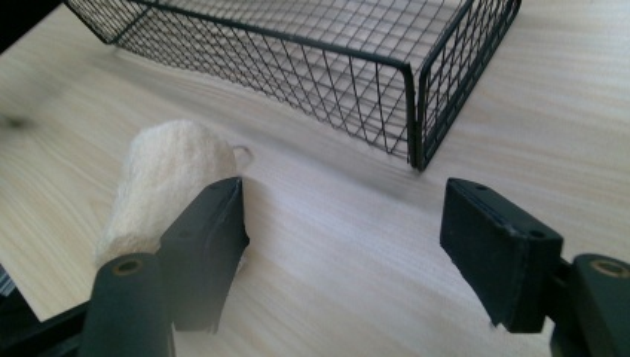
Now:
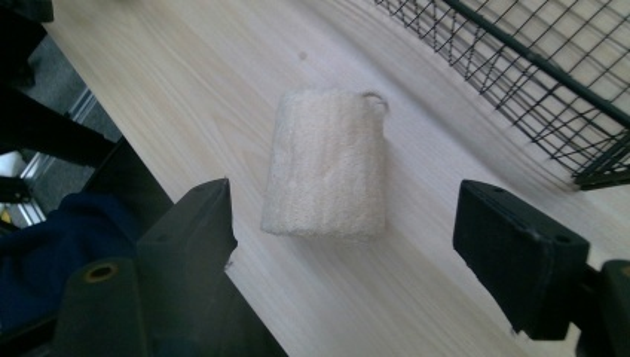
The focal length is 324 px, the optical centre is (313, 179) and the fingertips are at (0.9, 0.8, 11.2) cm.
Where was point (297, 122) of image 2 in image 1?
[137, 150]
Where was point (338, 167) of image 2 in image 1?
[172, 178]
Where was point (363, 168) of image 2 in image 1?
[200, 179]
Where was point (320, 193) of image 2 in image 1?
[149, 200]
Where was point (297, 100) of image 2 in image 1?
[141, 136]
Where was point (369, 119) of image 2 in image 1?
[210, 141]
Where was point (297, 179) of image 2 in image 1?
[129, 194]
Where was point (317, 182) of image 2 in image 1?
[146, 191]
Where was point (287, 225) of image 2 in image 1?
[109, 237]
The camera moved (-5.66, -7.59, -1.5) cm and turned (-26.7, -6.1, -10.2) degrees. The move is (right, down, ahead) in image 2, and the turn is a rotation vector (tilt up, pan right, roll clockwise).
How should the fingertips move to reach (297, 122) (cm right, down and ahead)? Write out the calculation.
In image 1: (137, 150)
Lens distortion: small
Corrected for the turn = (137, 150) rotated by (26.7, 6.1, 10.2) degrees = (175, -49)
Disparity in y = -49 − 122 = -171 px
Pixels from centre = -49 − 179 = -228 px
Depth = (focal length × move down − pixels from centre × move ahead) / disparity = (324 × (-7.59) − (-228) × (-1.5)) / (-171) = (-2459.16 − 342) / (-171) = -2801.16 / (-171) = 16.4 cm
Right of the camera = (x − centre x) × depth / focal length = (297 − 313) × 16.4 / 324 = -0.8 cm
Down from the camera = (y − centre y) × depth / focal length = (122 − 179) × 16.4 / 324 = -2.9 cm
Offset = (right, down, depth) − fingertips = (-0.8, -2.9, 16.4) − (0.9, 0.8, 11.2) = (-1.7, -3.7, 5.2) cm
Would closing now pinch that exact spot? no
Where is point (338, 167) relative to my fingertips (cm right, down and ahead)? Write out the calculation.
In image 1: (172, 178)
Lens distortion: small
Corrected for the turn = (172, 178) rotated by (26.7, 6.1, 10.2) degrees = (213, -7)
Disparity in y = -7 − 167 = -174 px
Pixels from centre = -7 − 179 = -186 px
Depth = (focal length × move down − pixels from centre × move ahead) / disparity = (324 × (-7.59) − (-186) × (-1.5)) / (-174) = (-2459.16 − 279) / (-174) = -2738.16 / (-174) = 15.7 cm
Right of the camera = (x − centre x) × depth / focal length = (338 − 313) × 15.7 / 324 = 1.2 cm
Down from the camera = (y − centre y) × depth / focal length = (167 − 179) × 15.7 / 324 = -0.6 cm
Offset = (right, down, depth) − fingertips = (1.2, -0.6, 15.7) − (0.9, 0.8, 11.2) = (0.3, -1.4, 4.5) cm
Would closing now pinch that exact spot? no
